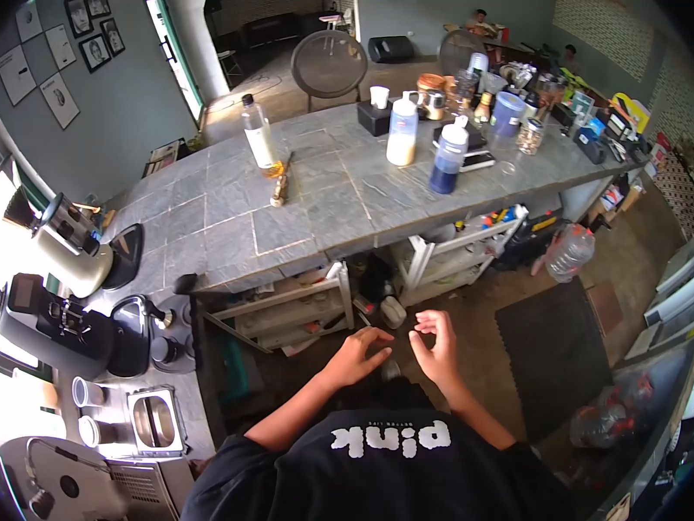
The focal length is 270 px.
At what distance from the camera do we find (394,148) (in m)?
0.723

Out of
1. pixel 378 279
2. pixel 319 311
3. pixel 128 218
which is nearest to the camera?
pixel 128 218

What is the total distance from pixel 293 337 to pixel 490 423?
1140mm

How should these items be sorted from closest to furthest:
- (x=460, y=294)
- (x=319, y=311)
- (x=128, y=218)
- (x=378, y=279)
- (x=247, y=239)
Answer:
(x=247, y=239), (x=128, y=218), (x=319, y=311), (x=378, y=279), (x=460, y=294)

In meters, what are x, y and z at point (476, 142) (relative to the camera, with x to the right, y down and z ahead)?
(0.410, -0.370, 0.705)

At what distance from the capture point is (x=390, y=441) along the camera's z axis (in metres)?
0.239

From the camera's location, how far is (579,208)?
3.793 feet

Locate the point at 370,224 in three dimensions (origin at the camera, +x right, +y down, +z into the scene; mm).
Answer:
(58, -88, 653)

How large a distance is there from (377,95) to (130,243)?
1.187 m

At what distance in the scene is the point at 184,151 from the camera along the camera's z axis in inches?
54.13

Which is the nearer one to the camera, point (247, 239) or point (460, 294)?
point (247, 239)

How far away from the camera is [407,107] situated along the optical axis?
592 millimetres

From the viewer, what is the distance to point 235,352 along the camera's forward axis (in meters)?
1.042

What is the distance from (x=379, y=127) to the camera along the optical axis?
82.7 cm

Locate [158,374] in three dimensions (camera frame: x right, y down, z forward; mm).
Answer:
(-467, 283, 492)

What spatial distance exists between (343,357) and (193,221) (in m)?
0.609

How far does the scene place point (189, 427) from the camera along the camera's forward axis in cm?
43.5

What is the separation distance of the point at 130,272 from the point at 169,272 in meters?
0.201

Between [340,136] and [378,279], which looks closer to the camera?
[340,136]

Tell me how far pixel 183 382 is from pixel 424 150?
96.6 centimetres

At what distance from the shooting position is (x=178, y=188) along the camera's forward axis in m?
0.793

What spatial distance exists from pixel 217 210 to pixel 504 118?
1098 mm
